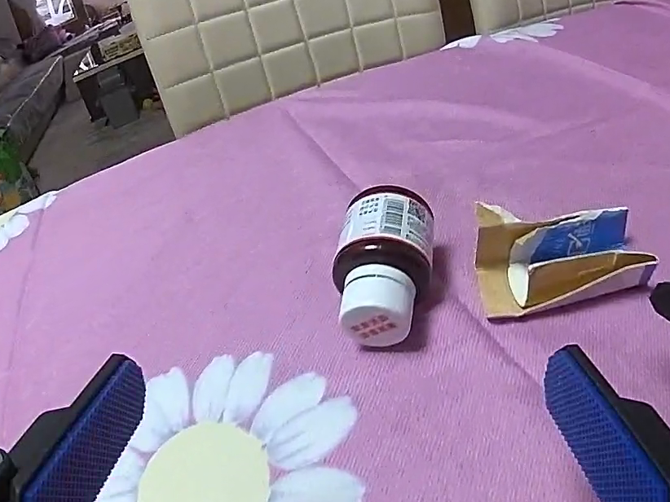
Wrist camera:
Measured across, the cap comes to 3cm.
